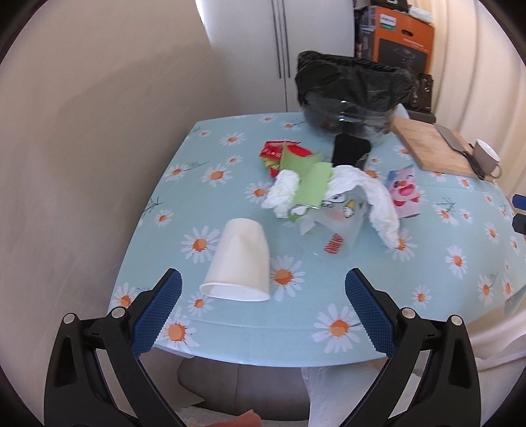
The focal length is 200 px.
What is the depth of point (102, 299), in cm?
24.8
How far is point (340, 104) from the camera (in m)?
0.325
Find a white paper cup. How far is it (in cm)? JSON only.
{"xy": [238, 263], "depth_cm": 21.0}
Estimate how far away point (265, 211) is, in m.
0.324
